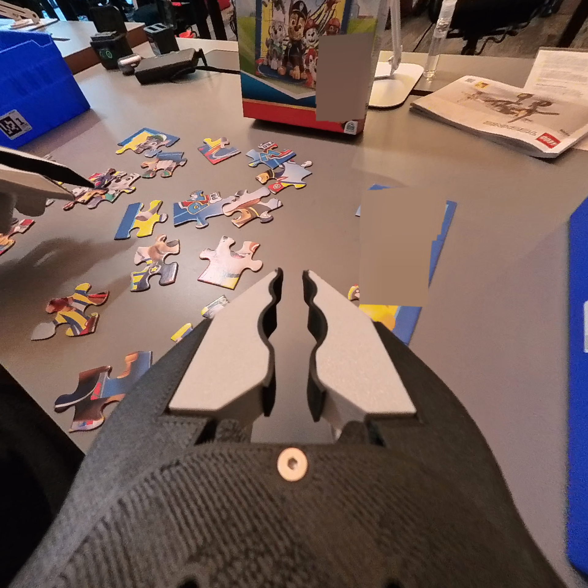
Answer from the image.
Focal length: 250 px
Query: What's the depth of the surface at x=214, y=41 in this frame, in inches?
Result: Looks like 25.3 in.
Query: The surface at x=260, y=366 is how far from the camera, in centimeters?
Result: I'd say 7.5 cm.
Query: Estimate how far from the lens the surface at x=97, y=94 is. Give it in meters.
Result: About 0.528 m from the camera.
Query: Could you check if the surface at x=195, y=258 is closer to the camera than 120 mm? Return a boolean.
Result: false
